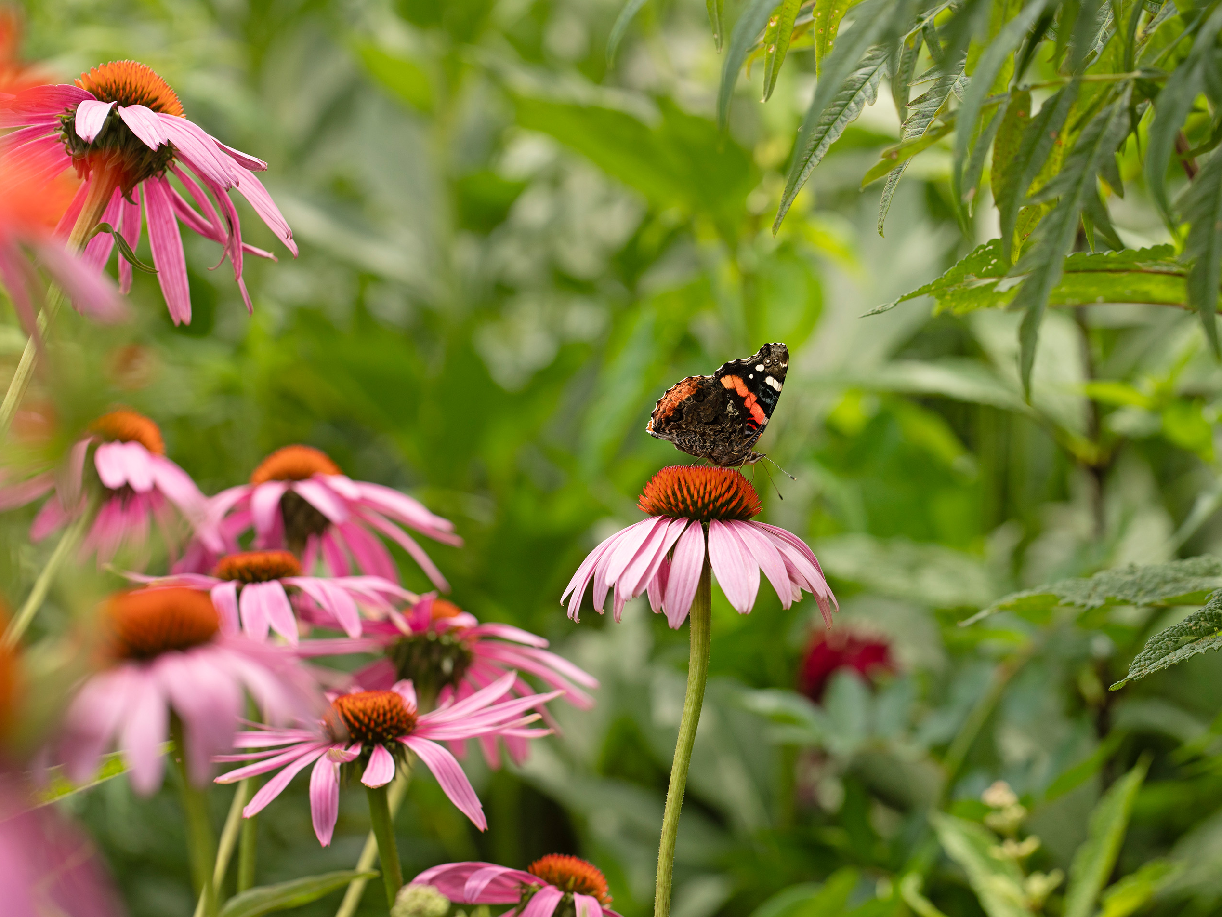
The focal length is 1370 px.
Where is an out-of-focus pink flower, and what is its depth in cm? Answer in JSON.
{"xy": [382, 746], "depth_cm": 34.3}
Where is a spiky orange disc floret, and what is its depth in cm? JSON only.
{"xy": [700, 494], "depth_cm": 36.1}
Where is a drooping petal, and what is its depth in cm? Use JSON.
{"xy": [168, 249], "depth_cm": 37.2}
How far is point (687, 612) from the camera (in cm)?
33.5
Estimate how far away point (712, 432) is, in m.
0.430
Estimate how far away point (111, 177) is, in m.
0.343
